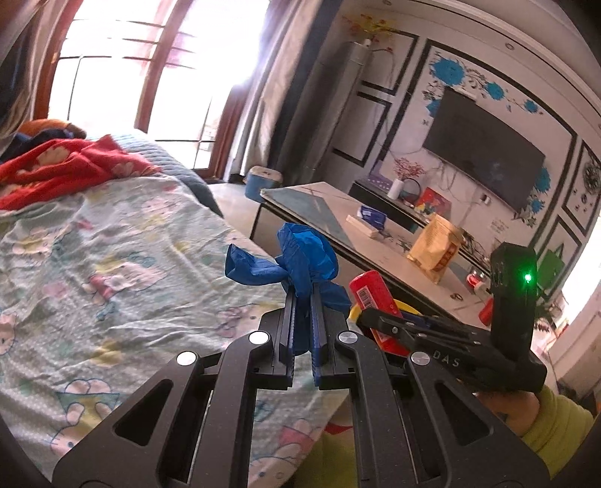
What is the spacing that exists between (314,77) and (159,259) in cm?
231.9

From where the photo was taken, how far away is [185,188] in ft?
1.556

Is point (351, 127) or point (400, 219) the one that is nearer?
point (400, 219)

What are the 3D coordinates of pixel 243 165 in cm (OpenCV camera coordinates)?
(-52.8, -67.7, 199.7)

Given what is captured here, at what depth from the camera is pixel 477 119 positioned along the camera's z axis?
1523 millimetres

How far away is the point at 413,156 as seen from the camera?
2063mm

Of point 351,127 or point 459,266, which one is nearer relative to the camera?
point 459,266

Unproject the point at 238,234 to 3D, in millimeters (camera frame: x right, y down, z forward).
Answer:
(-113, -10, 409)

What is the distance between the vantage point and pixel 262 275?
112 millimetres

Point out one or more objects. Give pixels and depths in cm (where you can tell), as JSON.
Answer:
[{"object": "red can", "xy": [372, 297], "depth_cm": 20.5}, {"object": "crumpled blue plastic bag", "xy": [301, 259], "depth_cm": 11.6}, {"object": "yellow bag", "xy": [436, 248], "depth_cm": 85.6}, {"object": "red blanket", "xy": [64, 165]}]

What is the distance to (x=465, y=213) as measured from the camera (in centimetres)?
188.8

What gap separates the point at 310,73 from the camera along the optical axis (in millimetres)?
1817

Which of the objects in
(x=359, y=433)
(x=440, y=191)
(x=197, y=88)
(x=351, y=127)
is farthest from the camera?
(x=351, y=127)

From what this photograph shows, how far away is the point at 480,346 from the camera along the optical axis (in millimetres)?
114

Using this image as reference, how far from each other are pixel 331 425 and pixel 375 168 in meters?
2.430

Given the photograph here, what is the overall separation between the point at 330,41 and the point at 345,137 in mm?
1135

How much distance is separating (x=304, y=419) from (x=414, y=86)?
2.729m

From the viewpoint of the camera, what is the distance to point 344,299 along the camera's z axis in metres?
0.135
